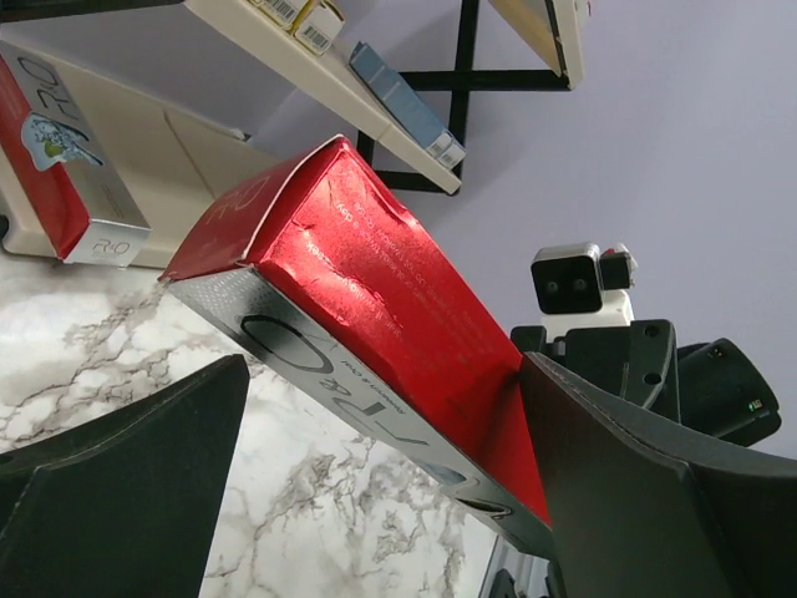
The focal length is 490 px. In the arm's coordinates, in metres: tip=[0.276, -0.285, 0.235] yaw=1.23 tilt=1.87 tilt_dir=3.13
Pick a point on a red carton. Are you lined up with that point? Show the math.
Red carton: at (308, 264)
Spot straight below the gripper: (380, 366)
Error right in the picture: about -0.042 m
Error up in the picture: about -0.036 m (as if seen from straight overhead; perspective puts the point's pixel above the landing spot)
Picture right, in the arm's axes = (cos(yaw), sin(yaw)) = (cos(1.23), sin(1.23)) = (0.334, 0.942)
Picture up, in the arm's axes = (-sin(yaw), cos(yaw)) = (-0.942, 0.334)
Move = error right * picture right + error up * picture up = -0.042 * (0.334, 0.942) + (-0.036) * (-0.942, 0.334) = (0.020, -0.052) m
New position = tip + move = (0.276, -0.285) + (0.020, -0.052) = (0.296, -0.337) m
Length of the move = sqrt(0.020^2 + (-0.052)^2) = 0.056 m
Lined up (within 0.02 m)? 0.056 >= 0.02, so no
